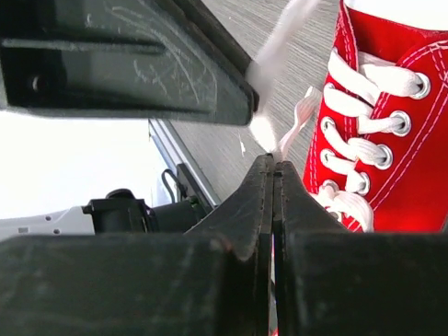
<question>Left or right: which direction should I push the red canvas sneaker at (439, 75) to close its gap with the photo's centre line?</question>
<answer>left</answer>
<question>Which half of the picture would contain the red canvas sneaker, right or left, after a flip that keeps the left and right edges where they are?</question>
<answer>right</answer>
